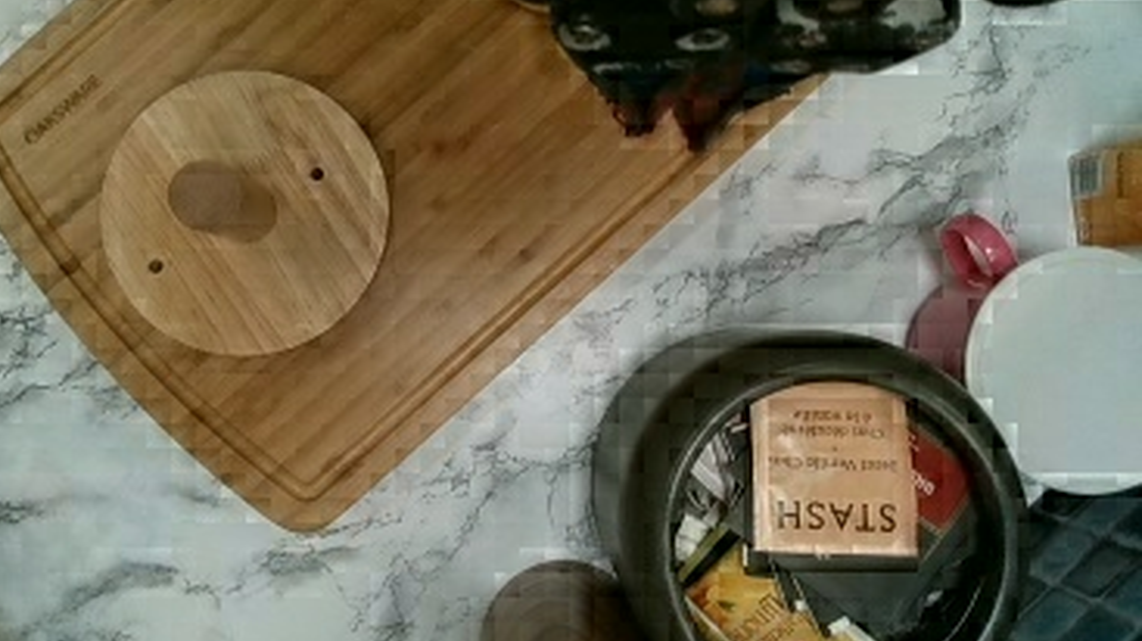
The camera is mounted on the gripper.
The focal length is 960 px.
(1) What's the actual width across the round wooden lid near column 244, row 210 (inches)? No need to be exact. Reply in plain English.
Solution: The estimated width of the round wooden lid near column 244, row 210 is 6 in.
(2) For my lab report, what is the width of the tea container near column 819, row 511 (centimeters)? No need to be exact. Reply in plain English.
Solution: In reality, the tea container near column 819, row 511 is 7 cm wide.
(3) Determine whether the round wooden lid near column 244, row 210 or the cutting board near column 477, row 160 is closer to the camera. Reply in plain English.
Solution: Comparing how far the round wooden lid near column 244, row 210 and the cutting board near column 477, row 160 are from the camera, the nearer is the round wooden lid.
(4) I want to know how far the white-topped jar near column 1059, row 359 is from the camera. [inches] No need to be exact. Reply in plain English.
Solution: The distance from the camera to the white-topped jar near column 1059, row 359 is 17 in.
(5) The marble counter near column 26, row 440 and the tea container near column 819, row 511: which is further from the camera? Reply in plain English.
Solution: Of the marble counter near column 26, row 440 and the tea container near column 819, row 511, the one sitting further away is the marble counter.
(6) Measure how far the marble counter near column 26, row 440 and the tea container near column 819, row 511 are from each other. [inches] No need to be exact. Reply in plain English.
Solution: The straight-line distance between the marble counter near column 26, row 440 and the tea container near column 819, row 511 is 16 in.
